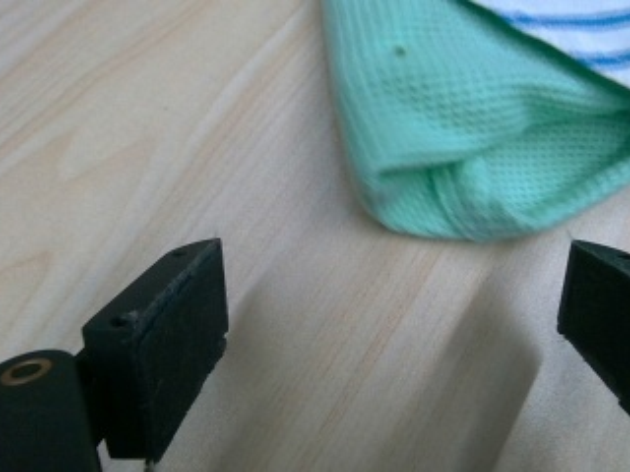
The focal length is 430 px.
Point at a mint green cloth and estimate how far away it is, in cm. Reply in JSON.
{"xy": [497, 136], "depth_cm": 11.4}
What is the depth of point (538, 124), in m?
0.122
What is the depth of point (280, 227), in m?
0.118
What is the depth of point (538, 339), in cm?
11.1
